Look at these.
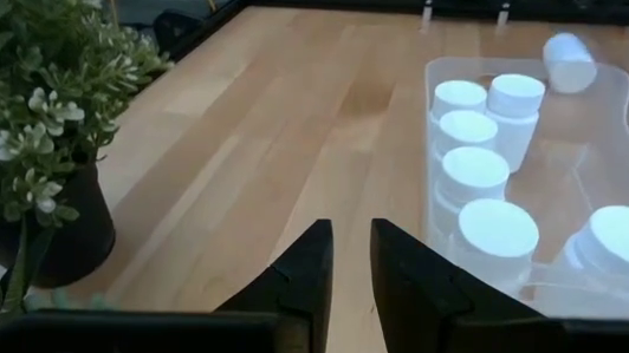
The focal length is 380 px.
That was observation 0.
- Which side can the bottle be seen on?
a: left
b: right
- b
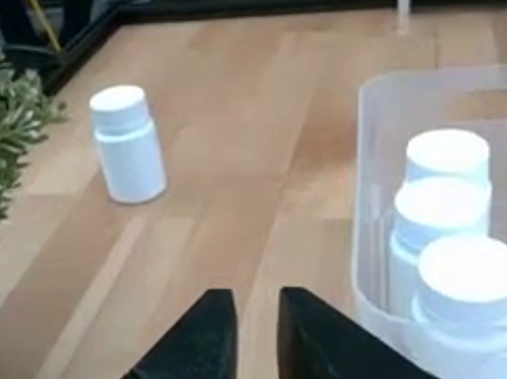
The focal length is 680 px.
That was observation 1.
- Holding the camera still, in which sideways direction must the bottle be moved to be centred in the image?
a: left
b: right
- b
